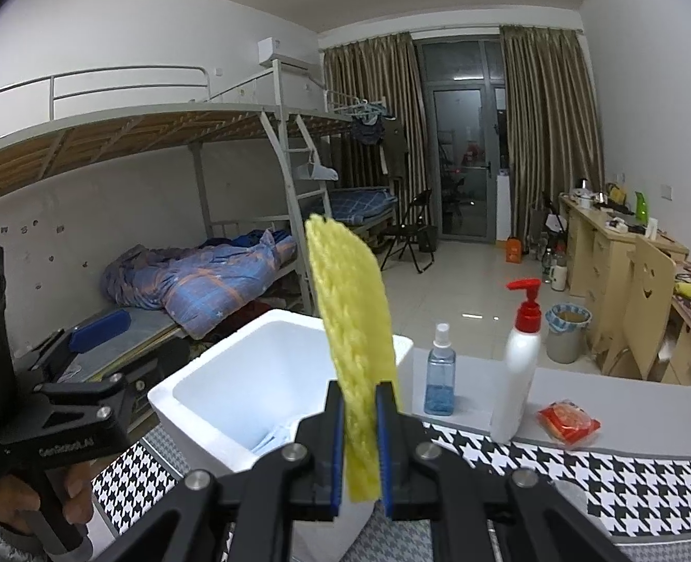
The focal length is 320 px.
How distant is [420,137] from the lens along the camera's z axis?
11.368 ft

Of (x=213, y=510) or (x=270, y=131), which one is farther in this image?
(x=270, y=131)

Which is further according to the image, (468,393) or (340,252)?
(468,393)

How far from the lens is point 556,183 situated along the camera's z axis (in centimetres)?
287.9

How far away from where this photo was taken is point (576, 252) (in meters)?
2.031

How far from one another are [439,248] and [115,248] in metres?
3.301

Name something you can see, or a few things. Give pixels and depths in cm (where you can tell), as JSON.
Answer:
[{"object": "houndstooth cloth", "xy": [592, 479], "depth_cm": 22.4}, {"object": "blue spray bottle", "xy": [440, 373], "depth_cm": 36.4}, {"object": "white pump bottle", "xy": [517, 370], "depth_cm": 27.9}, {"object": "red packet", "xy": [569, 422], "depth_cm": 29.0}, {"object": "yellow foam net sleeve", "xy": [354, 329]}]

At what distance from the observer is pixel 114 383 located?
4.65 inches

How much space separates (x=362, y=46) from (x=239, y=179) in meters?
2.430

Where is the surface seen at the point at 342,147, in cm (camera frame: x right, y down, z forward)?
(-5.4, -177.3, 397.0)

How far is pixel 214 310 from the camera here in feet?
4.456

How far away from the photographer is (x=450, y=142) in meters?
3.503

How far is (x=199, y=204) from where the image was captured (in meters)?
2.475

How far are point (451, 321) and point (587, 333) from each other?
952 millimetres

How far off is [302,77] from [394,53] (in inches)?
46.43

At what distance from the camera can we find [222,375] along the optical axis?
29.1 centimetres

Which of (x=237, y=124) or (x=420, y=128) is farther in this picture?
(x=420, y=128)

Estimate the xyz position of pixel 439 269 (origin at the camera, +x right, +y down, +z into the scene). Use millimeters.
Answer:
(917, -124, 3013)
